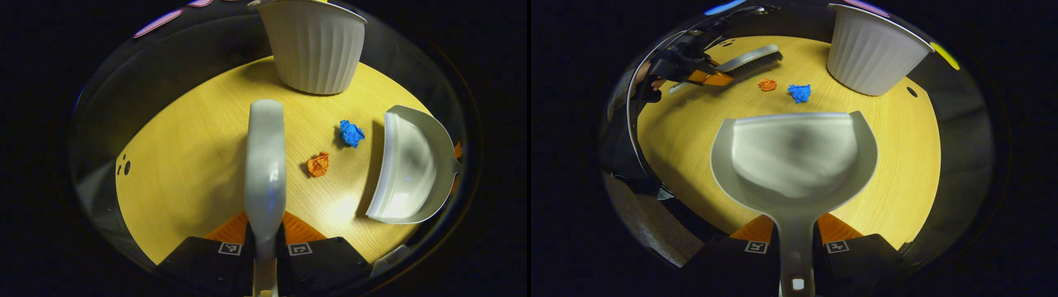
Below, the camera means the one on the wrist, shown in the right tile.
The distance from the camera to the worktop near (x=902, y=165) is two hundred five millimetres.
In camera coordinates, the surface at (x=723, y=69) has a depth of one hundred eighty-seven millimetres.
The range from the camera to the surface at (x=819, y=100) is two hundred fifty-one millimetres.
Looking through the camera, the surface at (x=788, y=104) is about two hundred forty-nine millimetres away.
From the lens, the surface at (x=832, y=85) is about two hundred sixty-six millimetres away.
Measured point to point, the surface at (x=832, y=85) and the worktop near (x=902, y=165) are two hundred fifty-three millimetres apart.
